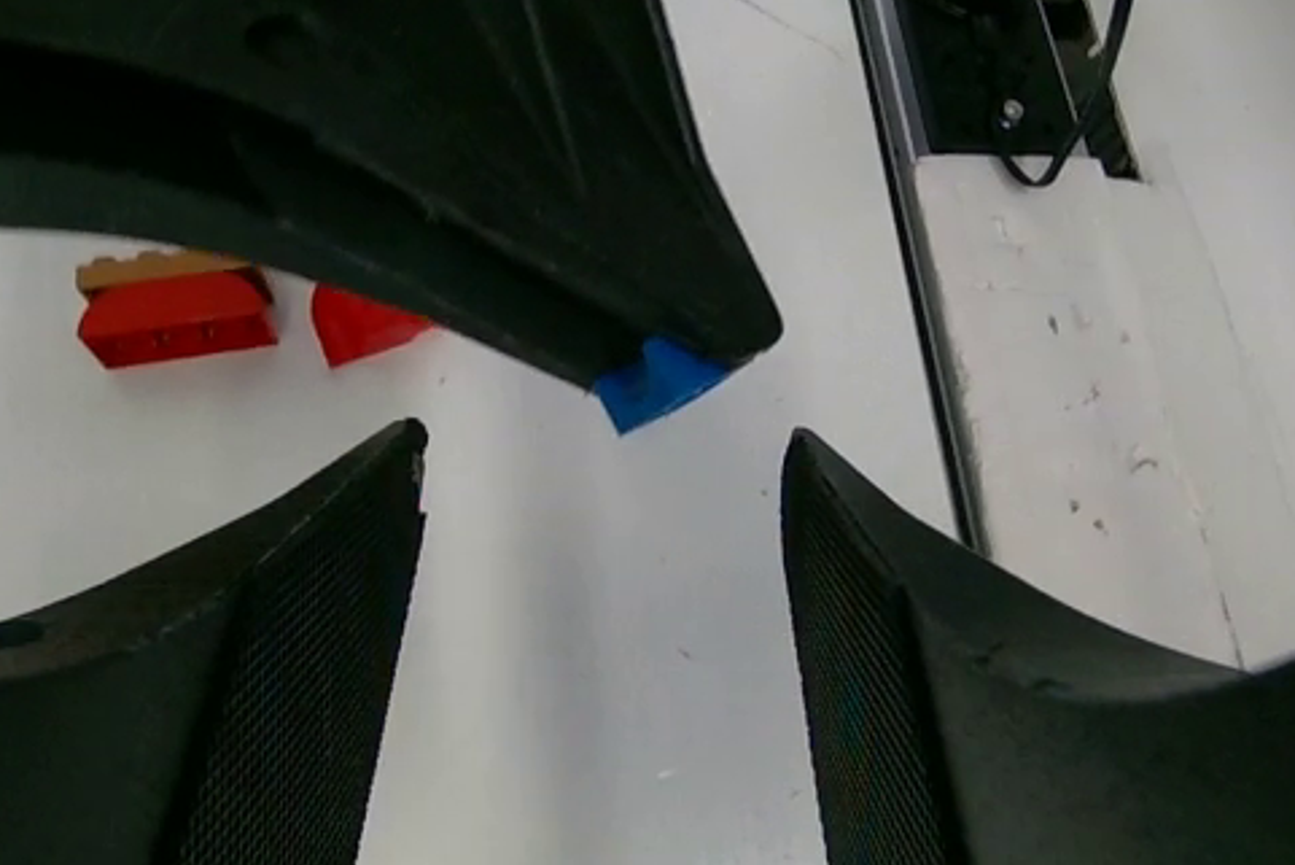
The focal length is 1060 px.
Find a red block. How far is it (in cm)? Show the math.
Location: (149, 322)
Edge pixels: (79, 332), (265, 305)
Span in pixels = sqrt((265 - 79)**2 + (332 - 305)**2) = 188 px
Physical span ~ 6.3 cm
Distance = focal length * physical span / span in pixels = 1060 * 6.3 / 188 = 35.5 cm
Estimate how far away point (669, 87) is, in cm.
15.9
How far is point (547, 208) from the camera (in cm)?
14.3
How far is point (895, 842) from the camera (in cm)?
8.3
